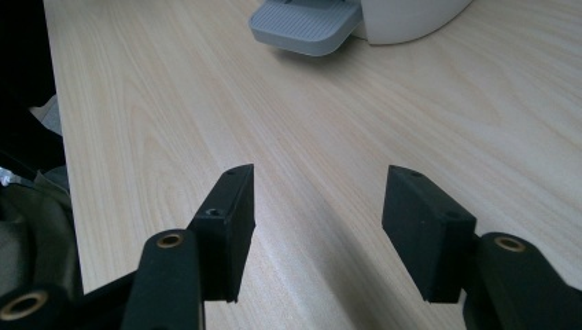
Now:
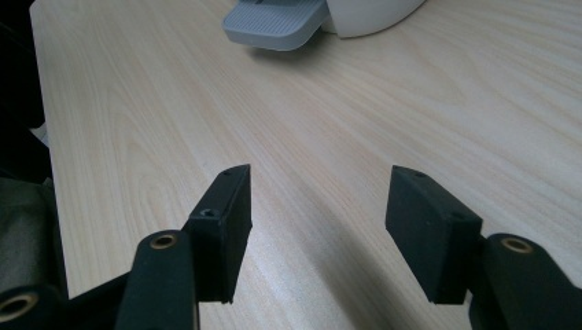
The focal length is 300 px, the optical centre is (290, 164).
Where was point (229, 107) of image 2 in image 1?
[252, 109]
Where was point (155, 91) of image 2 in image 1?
[174, 85]
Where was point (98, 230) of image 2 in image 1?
[113, 226]
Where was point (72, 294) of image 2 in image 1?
[86, 291]
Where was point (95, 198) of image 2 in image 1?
[110, 193]
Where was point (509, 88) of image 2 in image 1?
[548, 112]
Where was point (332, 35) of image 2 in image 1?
[362, 40]
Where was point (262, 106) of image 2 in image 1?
[287, 110]
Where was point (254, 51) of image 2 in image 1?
[279, 52]
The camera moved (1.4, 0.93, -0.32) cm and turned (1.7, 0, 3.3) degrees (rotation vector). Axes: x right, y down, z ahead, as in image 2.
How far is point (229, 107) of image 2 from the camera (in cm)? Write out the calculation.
In image 1: (252, 109)
Lens distortion: small
Corrected for the turn = (252, 109) rotated by (-1.7, 0, -3.3) degrees = (249, 120)
Disparity in x = 249 - 229 = 20 px
Pixels from centre = 249 - 290 = -41 px
Depth = (focal length * move right - pixels from centre * move ahead) / disparity = (300 * 1.4 - (-41) * (-0.32)) / 20 = (420 - 13.12) / 20 = 406.88 / 20 = 20.3 cm
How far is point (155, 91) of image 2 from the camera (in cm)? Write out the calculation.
In image 1: (174, 85)
Lens distortion: small
Corrected for the turn = (174, 85) rotated by (-1.7, 0, -3.3) degrees = (171, 101)
Disparity in x = 171 - 155 = 16 px
Pixels from centre = 171 - 290 = -119 px
Depth = (focal length * move right - pixels from centre * move ahead) / disparity = (300 * 1.4 - (-119) * (-0.32)) / 16 = (420 - 38.08) / 16 = 381.92 / 16 = 23.9 cm
